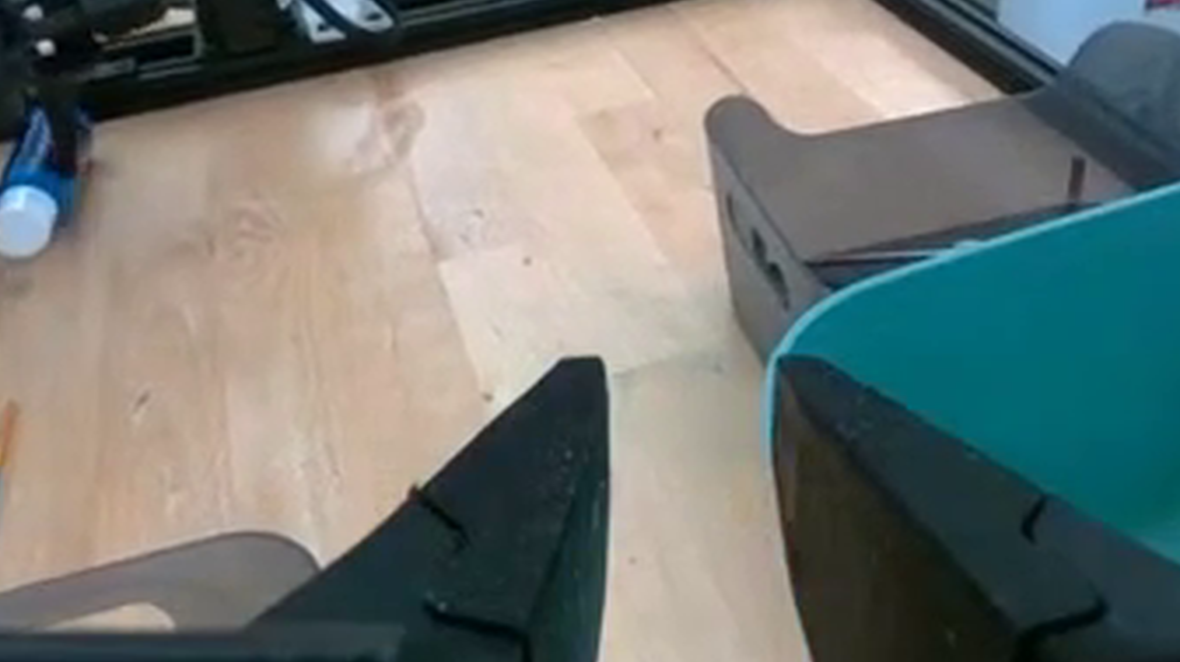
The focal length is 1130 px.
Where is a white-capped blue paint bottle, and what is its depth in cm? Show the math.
Location: (36, 194)
Opposite edges: (19, 256), (50, 134)
Apparent span = √((50 − 19)² + (256 − 134)²) = 126 px
Physical span ≈ 6.0 cm
Distance = focal length × physical span / apparent span = 1130 × 6.0 / 126 = 53.8 cm
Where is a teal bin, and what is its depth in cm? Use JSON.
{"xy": [1174, 352], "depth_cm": 30.7}
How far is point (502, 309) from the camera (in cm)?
46.0
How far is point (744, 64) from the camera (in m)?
0.62
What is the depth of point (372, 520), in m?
0.37
